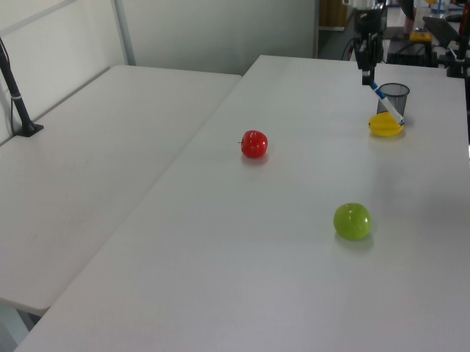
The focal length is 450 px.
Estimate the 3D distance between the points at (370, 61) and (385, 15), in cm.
10.4
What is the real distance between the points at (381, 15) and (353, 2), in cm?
6.9
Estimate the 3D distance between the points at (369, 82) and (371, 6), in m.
0.181
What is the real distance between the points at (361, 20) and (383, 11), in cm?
5.0
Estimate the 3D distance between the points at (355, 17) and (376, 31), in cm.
5.9
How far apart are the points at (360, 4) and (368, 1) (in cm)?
2.0
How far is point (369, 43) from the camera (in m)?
1.033
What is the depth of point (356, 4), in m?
1.008
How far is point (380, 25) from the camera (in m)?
1.015
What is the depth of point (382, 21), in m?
1.015
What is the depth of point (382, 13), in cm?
100.7
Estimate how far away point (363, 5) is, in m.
0.997
